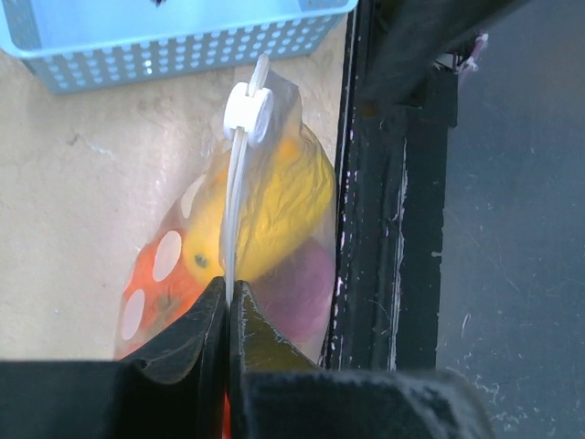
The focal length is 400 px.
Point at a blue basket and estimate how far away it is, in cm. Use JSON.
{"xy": [91, 45], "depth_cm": 29.6}
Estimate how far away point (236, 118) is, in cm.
10.9
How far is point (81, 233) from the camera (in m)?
0.351
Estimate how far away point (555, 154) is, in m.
0.460
